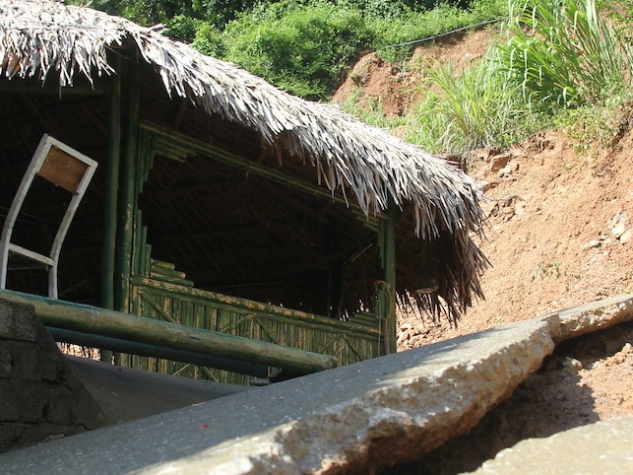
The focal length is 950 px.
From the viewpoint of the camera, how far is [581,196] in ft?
43.8

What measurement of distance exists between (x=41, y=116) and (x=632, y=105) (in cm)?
926

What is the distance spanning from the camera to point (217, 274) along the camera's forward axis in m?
9.05

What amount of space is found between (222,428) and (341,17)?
19061mm

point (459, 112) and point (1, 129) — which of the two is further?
point (459, 112)

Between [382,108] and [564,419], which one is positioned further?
[382,108]

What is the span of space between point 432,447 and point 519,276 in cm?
1127

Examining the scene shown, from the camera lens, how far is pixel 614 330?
3.69 meters

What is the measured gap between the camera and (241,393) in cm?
365

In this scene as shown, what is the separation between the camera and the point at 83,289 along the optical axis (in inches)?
359

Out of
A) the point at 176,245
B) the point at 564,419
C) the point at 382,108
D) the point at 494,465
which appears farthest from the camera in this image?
the point at 382,108

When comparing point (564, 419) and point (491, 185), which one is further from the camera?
point (491, 185)

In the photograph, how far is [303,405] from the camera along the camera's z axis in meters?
2.39

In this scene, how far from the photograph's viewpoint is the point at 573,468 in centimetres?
212

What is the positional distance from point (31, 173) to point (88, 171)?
502 millimetres

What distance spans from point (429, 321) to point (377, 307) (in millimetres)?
6969

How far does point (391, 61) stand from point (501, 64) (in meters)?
5.72

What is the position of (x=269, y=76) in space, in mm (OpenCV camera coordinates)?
(-1019, -3447, 20677)

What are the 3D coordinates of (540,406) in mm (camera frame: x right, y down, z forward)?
(675, 509, 2853)

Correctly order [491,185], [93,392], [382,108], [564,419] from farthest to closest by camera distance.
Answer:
[382,108]
[491,185]
[93,392]
[564,419]

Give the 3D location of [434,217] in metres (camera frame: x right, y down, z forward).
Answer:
(0.90, -0.15, 7.31)

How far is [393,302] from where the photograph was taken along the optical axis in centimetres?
768

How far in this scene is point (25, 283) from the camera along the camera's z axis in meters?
9.23
